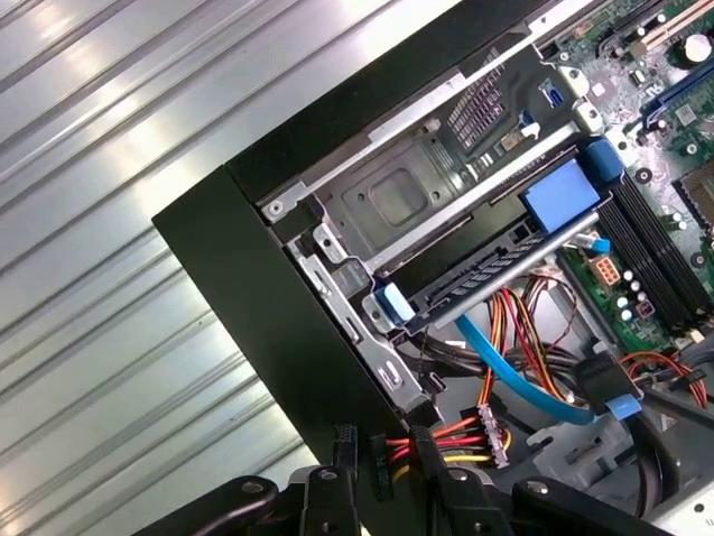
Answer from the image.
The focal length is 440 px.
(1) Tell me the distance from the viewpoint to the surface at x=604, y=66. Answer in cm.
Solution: Roughly 32.2cm
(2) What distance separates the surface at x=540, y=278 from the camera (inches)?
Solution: Roughly 12.5in
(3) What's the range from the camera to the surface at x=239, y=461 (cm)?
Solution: Roughly 34.1cm
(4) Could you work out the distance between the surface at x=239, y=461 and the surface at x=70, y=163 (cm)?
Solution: Roughly 26.6cm
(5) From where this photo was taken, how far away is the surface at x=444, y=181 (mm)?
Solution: Roughly 336mm
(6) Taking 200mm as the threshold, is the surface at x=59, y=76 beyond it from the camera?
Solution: Yes
